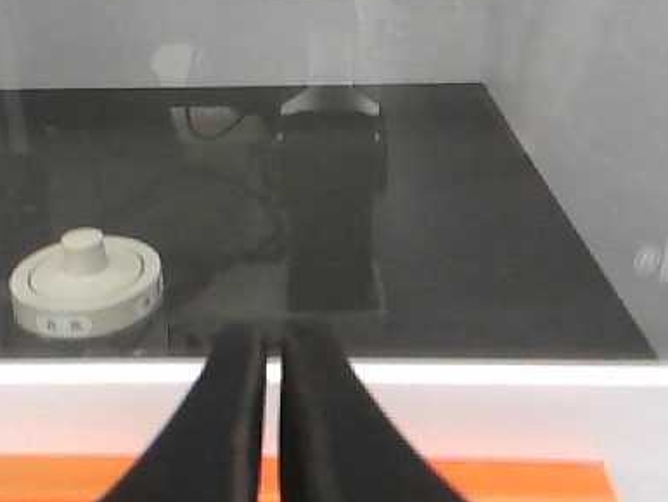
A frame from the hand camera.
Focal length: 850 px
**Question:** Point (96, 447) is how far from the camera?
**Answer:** The distance from the camera to point (96, 447) comes out to 333 millimetres.

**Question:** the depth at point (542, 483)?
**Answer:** Judging by eye, point (542, 483) is 322 millimetres from the camera.

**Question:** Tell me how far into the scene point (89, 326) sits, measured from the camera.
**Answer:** The depth of point (89, 326) is 327 millimetres.

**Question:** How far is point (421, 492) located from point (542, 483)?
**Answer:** The straight-line distance between point (421, 492) and point (542, 483) is 260 millimetres.

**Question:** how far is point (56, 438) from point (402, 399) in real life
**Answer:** The segment joining point (402, 399) and point (56, 438) has a length of 132 millimetres.

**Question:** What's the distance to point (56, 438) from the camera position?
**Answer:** The camera depth at point (56, 438) is 329 millimetres.

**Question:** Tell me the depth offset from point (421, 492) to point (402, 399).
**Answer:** Relative to point (421, 492), point (402, 399) is further back by 247 millimetres.

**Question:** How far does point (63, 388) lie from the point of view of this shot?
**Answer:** From the viewpoint of this photo, point (63, 388) is 320 millimetres away.

